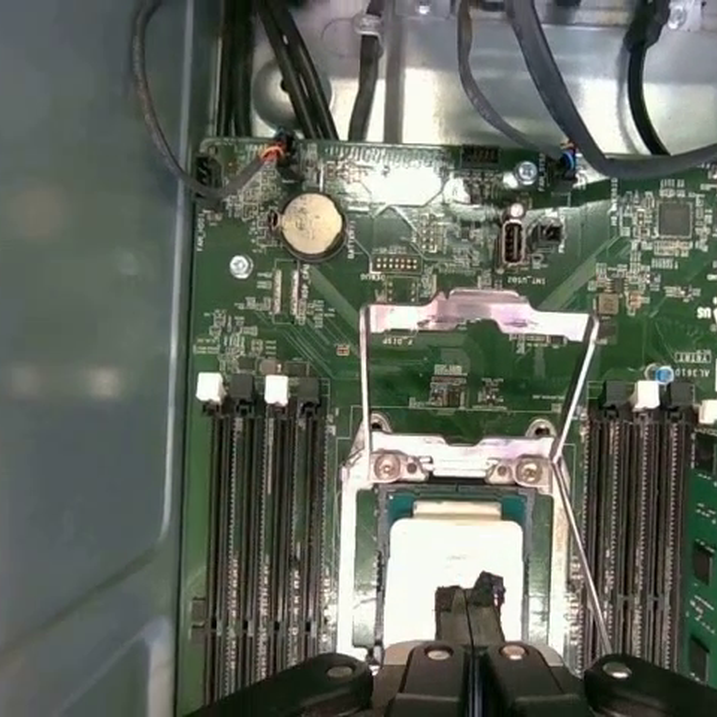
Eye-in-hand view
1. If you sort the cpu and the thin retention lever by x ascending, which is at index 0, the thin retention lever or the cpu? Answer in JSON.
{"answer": "the cpu"}
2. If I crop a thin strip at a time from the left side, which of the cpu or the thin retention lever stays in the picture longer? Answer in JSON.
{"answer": "the thin retention lever"}
